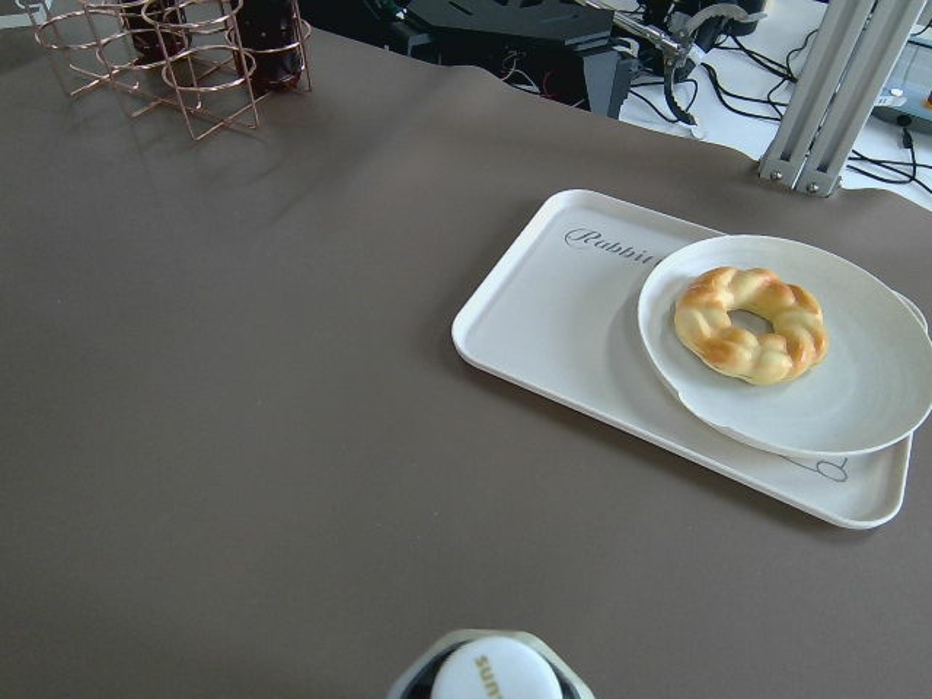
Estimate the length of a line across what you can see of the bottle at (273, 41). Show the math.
Actual size ≈ 5.8 cm
Opposite edges: (245, 48), (301, 35)
Size in pixels = √((301 - 245)² + (48 - 35)²) = 57 px
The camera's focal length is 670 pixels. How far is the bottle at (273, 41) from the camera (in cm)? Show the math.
Distance = focal length × actual size / size in pixels = 670 × 5.8 / 57 = 68.2 cm
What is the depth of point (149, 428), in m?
0.445
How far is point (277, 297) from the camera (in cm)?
52.4
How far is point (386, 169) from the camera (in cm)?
63.4
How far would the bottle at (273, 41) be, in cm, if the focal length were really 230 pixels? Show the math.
Distance = focal length × actual size / size in pixels = 230 × 5.8 / 57 = 23.4 cm
